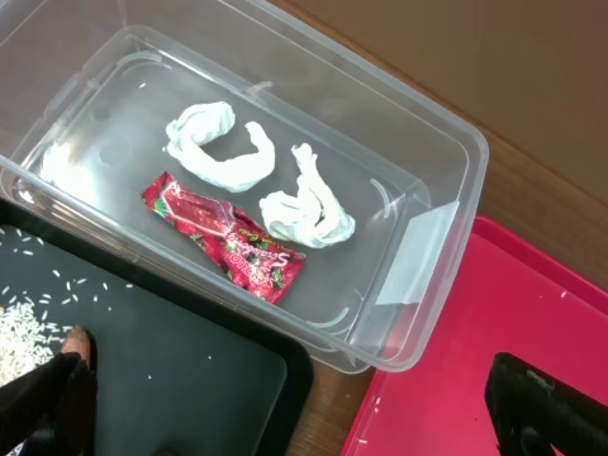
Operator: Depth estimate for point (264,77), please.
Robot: about 35.4 cm
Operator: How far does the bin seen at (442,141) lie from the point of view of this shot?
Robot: about 31.7 cm
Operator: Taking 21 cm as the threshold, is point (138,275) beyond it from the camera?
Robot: yes
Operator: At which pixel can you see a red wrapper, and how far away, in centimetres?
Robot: (224,237), 32.0 cm
